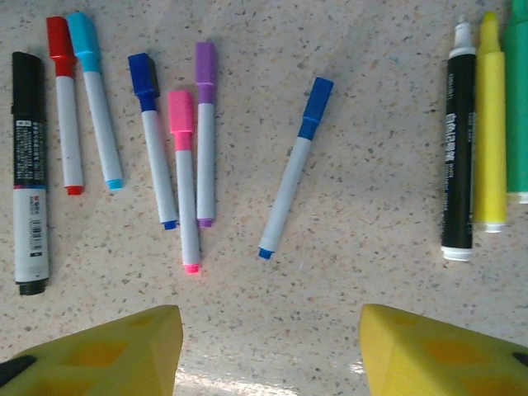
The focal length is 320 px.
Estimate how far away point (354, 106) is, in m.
0.19
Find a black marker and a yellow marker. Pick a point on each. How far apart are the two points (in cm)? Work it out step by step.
Black marker: pixel (459, 148), depth ≈ 17.4 cm
Yellow marker: pixel (490, 124), depth ≈ 17.3 cm
Difference in the image plane ≈ 2.1 cm
Depth difference = 17.4 - 17.3 = 0.1 cm
Distance = sqrt(difference in the image plane^2 + depth difference^2) = sqrt(2.1^2 + 0.1^2) = 2.1 cm
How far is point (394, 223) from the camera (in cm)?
19.0
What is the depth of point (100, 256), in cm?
20.0
